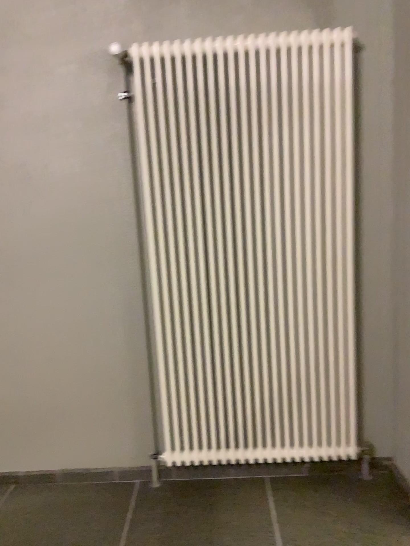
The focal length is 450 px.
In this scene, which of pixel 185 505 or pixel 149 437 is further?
pixel 149 437

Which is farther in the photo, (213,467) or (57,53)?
(213,467)

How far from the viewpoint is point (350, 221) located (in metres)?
2.07

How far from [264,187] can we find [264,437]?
1.22 meters

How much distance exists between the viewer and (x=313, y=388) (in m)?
2.21

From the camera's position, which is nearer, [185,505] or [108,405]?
[185,505]

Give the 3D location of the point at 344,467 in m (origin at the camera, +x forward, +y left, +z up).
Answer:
(2.34, -0.72, -1.04)

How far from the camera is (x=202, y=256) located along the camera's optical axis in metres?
2.12

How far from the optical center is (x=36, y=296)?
229 centimetres

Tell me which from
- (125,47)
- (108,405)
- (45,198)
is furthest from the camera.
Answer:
(108,405)

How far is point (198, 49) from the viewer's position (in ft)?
6.40

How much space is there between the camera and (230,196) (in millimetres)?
2086

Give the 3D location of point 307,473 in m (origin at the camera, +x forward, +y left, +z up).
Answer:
(2.32, -0.53, -1.06)

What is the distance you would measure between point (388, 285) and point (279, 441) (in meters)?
0.93

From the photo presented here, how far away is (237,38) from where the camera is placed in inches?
78.0

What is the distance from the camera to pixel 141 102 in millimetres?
2004

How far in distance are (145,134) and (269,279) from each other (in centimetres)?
88

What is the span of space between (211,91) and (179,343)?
3.85 feet

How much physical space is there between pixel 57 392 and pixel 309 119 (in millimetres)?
1833

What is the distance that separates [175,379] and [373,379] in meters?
1.01

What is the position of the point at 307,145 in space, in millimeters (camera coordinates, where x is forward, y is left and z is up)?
(2025, -462, 546)

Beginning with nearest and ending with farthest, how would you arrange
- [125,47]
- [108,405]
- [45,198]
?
[125,47] < [45,198] < [108,405]

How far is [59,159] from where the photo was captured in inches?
85.7
